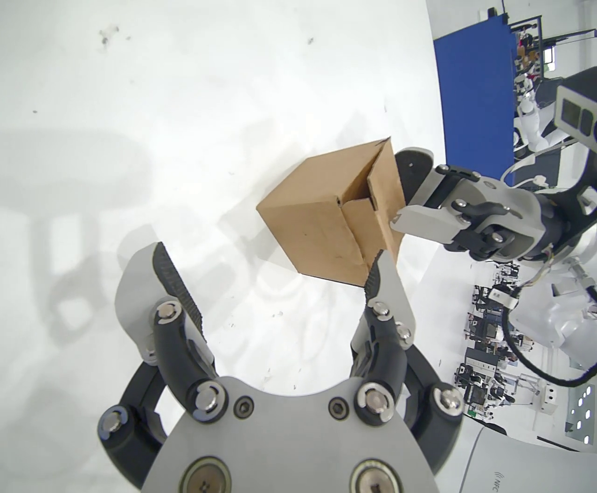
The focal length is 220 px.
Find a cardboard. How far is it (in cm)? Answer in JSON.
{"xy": [330, 214], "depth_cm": 14.4}
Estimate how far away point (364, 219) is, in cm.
13.8
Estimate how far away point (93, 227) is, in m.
0.113
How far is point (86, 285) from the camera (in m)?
0.113
